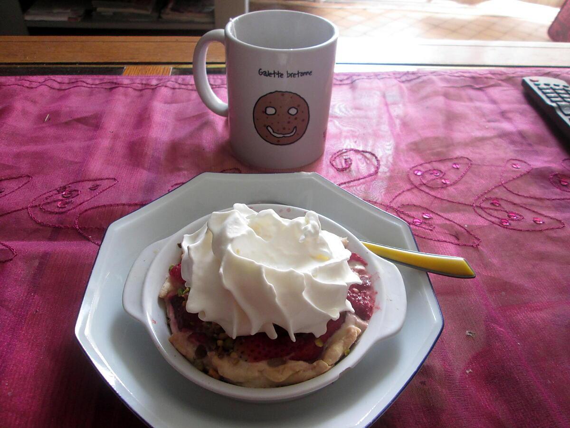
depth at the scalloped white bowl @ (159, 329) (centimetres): 33.6
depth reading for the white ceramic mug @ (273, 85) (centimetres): 43.7
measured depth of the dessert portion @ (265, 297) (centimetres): 32.4
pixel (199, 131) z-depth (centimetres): 54.1
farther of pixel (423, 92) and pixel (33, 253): pixel (423, 92)
